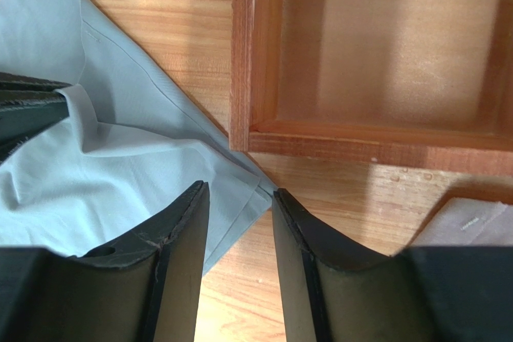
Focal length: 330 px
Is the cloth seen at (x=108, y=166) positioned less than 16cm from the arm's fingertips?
yep
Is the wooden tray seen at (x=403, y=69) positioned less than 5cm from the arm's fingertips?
nope
